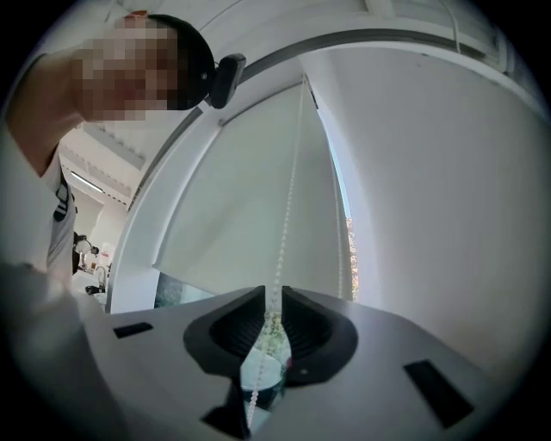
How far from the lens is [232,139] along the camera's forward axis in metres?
0.595

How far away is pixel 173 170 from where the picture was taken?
0.585 metres

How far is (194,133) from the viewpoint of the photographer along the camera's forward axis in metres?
0.696

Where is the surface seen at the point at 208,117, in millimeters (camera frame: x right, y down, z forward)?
(-530, -828, 800)

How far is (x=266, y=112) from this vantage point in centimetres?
57.5

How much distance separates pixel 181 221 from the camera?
1.546ft

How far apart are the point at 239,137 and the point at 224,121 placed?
0.566 meters

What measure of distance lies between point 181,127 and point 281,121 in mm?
1304

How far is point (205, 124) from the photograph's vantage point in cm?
77.5

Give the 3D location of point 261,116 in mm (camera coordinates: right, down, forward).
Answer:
(-75, -556, 575)

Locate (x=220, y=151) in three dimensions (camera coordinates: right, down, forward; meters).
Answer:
(-0.283, -0.366, 0.596)

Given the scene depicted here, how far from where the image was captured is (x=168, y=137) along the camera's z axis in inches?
42.75

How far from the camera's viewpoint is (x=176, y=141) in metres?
1.154

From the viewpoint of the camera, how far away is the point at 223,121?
87.3 cm

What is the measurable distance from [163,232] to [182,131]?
1245 millimetres
